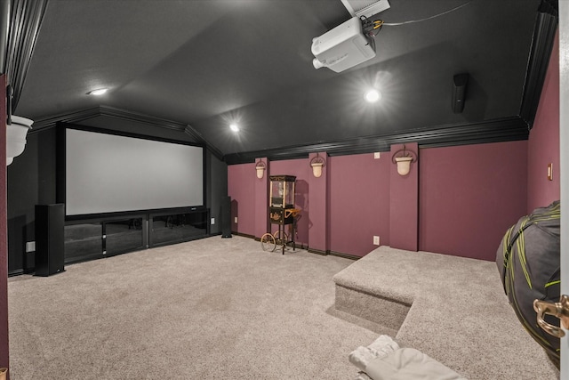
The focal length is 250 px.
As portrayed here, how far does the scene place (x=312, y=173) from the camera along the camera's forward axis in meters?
4.55

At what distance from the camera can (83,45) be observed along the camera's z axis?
187cm

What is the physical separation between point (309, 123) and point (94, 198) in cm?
369

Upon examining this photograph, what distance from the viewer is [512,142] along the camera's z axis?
2.91 m

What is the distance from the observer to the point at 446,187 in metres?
3.29

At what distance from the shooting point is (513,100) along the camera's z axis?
8.62ft

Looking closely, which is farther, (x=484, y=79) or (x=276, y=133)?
(x=276, y=133)

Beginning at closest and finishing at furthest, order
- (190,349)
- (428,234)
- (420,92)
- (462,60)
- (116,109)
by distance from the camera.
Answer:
1. (190,349)
2. (462,60)
3. (420,92)
4. (428,234)
5. (116,109)

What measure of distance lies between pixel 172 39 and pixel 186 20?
305mm

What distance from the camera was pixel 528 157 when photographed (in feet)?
9.15

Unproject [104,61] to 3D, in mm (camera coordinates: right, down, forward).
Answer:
(-1620, -1152, 2287)

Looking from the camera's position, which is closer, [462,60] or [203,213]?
[462,60]

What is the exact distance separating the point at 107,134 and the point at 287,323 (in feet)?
13.8

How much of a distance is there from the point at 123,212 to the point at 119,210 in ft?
0.21

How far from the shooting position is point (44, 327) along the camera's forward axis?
85.1 inches

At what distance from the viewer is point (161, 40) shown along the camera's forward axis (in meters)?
2.22

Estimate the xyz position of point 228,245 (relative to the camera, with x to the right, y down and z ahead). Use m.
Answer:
(-1.13, 1.11, 5.11)

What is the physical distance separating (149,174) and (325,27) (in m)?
4.12

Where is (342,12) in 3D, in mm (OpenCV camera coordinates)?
(444, -1349, 1938)

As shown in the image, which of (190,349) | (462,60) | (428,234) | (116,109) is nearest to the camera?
(190,349)

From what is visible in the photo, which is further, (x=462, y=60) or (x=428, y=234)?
(x=428, y=234)

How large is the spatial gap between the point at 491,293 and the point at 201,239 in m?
4.91

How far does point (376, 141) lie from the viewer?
12.6ft
